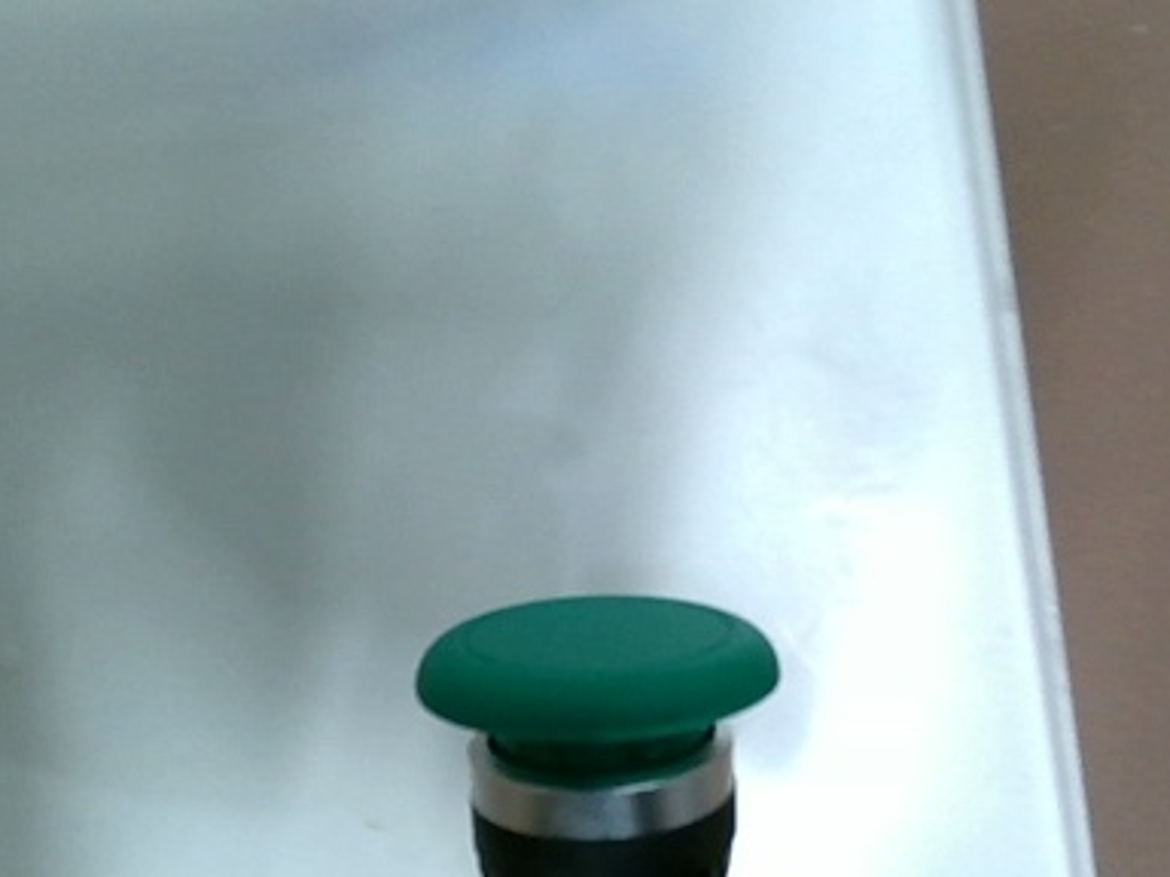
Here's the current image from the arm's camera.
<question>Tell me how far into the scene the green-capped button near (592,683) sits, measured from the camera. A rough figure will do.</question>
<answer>Around 129 millimeters</answer>
